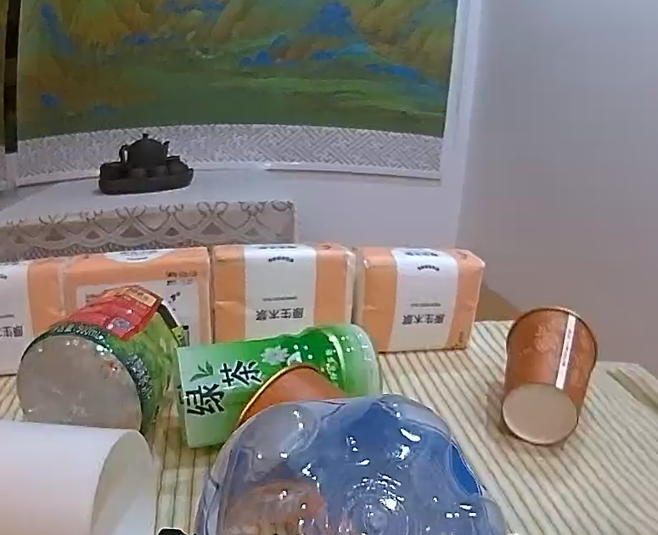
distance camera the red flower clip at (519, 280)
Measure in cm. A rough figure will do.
no red flower clip visible
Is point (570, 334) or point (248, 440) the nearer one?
point (248, 440)
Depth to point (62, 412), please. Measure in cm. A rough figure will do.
25 cm
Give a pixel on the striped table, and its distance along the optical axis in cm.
(636, 499), 26 cm
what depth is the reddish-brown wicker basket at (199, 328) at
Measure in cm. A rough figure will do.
not in frame
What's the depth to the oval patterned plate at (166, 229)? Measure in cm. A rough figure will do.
not found
